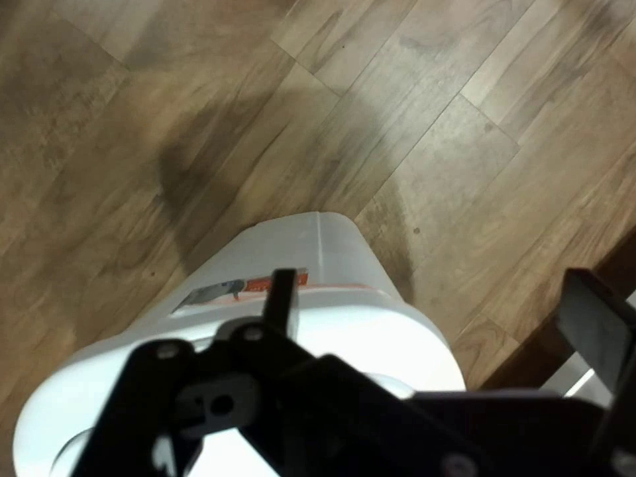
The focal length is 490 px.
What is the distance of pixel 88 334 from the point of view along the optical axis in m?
0.933

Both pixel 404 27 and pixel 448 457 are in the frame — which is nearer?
pixel 448 457

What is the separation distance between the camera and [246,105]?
83.6 centimetres

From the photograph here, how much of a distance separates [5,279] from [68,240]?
0.465 ft

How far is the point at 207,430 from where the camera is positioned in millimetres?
116

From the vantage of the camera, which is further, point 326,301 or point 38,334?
point 38,334

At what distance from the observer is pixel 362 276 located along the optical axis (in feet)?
1.420

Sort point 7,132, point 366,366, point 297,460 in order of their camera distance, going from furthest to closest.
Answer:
point 7,132 > point 366,366 > point 297,460

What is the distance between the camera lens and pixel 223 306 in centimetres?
35.6

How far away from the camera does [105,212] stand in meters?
0.881

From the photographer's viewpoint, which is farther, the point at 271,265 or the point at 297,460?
the point at 271,265

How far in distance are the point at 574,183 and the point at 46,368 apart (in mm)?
1042

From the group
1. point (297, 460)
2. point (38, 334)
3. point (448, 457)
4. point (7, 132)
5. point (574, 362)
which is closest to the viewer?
point (448, 457)

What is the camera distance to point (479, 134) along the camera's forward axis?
0.842 meters

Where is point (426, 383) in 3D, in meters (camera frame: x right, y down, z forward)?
(0.069, 0.092, 0.307)

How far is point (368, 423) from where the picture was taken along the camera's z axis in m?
0.080

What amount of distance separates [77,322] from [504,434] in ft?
3.214

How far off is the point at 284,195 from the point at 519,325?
51.3 cm

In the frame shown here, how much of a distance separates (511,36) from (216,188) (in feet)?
1.863

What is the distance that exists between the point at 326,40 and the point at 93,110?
411mm

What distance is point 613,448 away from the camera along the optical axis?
7.0 cm

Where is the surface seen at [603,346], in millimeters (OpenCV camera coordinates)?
(80, 30, 132)

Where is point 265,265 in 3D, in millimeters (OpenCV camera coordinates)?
(-54, 28, 504)
